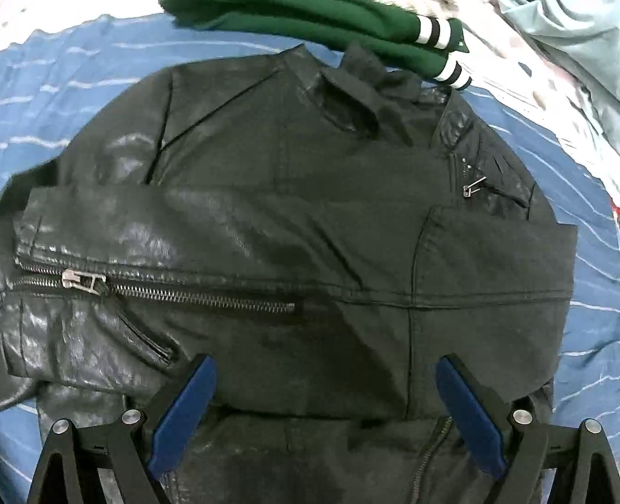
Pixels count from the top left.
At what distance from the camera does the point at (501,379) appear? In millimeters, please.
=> Depth: 149 mm.
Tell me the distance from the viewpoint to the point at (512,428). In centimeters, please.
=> Looks like 5.3 cm.
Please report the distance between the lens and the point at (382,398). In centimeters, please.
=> The depth is 14.4 cm.
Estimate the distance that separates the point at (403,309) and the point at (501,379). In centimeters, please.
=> Around 9.5 cm, point to point.
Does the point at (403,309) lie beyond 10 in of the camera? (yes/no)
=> no
